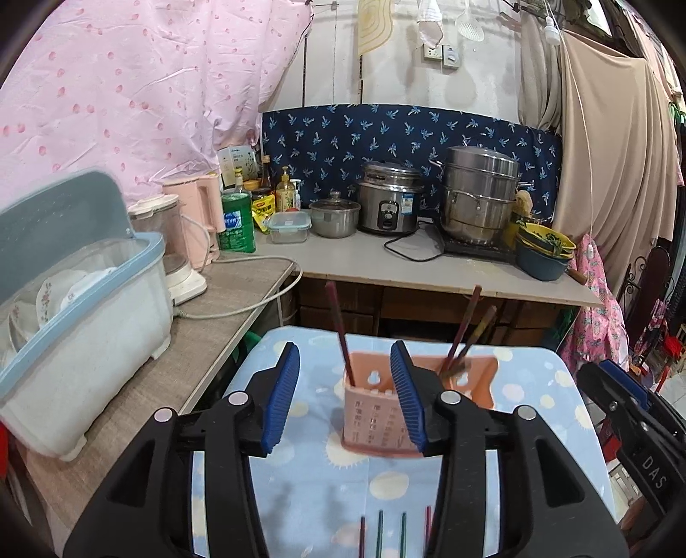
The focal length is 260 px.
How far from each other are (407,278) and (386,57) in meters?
1.071

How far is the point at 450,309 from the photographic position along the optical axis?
0.792 m

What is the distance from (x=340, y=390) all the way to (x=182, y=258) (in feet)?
1.533

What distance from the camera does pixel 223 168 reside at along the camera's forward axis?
0.946 metres

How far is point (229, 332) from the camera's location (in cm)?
43.5

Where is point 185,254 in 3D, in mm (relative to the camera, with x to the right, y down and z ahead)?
(-384, -58, 557)

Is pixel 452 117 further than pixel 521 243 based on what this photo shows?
Yes

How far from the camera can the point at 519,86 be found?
2.729 ft

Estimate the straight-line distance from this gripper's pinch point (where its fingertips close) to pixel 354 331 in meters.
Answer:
0.804

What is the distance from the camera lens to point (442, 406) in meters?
0.071

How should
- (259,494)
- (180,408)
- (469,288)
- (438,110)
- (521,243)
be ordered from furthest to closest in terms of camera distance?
(438,110), (521,243), (469,288), (180,408), (259,494)

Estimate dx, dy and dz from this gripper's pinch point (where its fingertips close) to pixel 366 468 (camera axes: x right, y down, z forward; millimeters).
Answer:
(30, 218, 153)

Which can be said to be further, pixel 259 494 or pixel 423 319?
pixel 423 319

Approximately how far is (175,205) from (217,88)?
24.43 inches

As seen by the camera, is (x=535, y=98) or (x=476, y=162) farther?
(x=535, y=98)

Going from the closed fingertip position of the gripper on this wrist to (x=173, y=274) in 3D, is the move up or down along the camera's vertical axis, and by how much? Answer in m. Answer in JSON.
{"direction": "up", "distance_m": 0.044}

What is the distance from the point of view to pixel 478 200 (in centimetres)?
73.5

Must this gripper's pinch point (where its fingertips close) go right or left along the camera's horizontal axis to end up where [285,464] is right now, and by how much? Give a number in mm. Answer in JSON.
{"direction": "left", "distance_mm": 79}

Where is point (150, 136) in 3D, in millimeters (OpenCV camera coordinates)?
(-521, -380, 489)

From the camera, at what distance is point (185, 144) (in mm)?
637

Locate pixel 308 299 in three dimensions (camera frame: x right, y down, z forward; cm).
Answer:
(-11.9, 7.3, 88.5)

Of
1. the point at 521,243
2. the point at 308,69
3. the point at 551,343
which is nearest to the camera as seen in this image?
the point at 521,243

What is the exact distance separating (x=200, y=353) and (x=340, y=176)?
1012 mm

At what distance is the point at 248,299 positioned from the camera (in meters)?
0.530

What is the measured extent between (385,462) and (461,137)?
1.175 m

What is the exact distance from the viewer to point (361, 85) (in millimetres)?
1009

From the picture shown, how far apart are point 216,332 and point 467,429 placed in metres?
0.460
